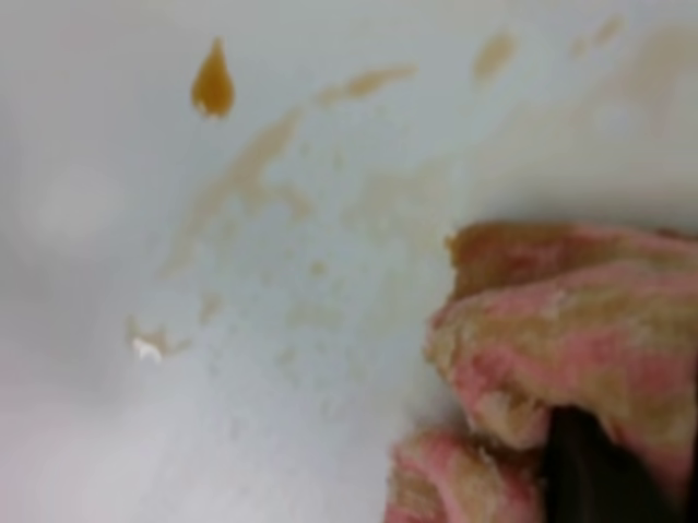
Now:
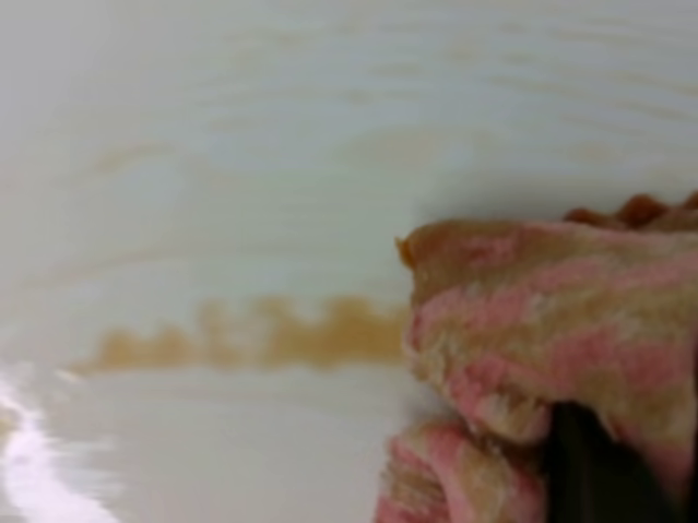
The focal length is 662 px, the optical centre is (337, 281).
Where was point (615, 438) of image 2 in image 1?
on the gripper
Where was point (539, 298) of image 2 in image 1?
moved
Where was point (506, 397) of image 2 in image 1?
moved
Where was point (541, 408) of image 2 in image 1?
moved
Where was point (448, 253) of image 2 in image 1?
moved
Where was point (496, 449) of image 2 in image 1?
moved
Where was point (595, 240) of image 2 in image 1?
moved
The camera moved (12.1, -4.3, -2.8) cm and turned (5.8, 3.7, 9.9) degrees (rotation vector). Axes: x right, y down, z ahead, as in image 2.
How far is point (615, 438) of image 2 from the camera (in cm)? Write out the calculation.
Match in image 1: it moves with the camera, so can't triangulate
Depth: about 8.5 cm
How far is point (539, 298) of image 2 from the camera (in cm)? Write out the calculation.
Match in image 1: it moved, so can't triangulate
Depth: about 9.6 cm
